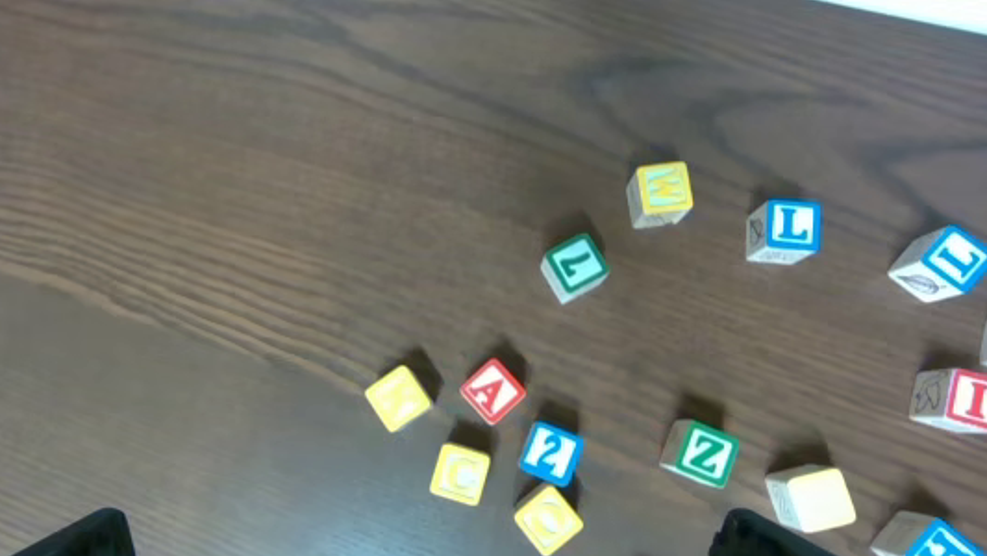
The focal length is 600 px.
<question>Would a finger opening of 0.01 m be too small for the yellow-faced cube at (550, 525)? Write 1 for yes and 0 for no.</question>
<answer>1</answer>
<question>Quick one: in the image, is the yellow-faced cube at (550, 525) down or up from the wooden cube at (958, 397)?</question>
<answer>Down</answer>
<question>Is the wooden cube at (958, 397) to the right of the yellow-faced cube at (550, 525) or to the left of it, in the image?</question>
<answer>Right</answer>
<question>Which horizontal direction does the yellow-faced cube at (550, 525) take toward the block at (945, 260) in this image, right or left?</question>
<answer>Right</answer>
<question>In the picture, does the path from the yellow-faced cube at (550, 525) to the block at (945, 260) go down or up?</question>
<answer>Up</answer>
